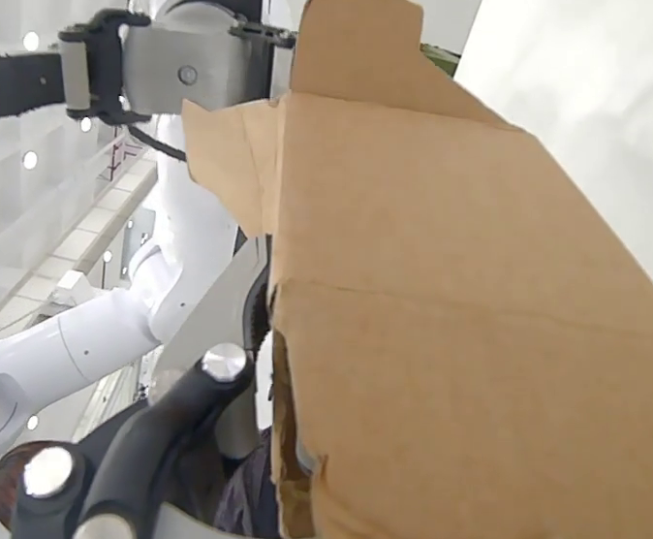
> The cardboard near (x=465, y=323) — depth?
Maybe 77mm.
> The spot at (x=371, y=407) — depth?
Maybe 65mm.
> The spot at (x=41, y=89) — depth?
Maybe 157mm.
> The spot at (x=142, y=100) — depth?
Maybe 197mm.
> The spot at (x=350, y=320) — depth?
Maybe 73mm.
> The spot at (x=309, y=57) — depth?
Maybe 128mm.
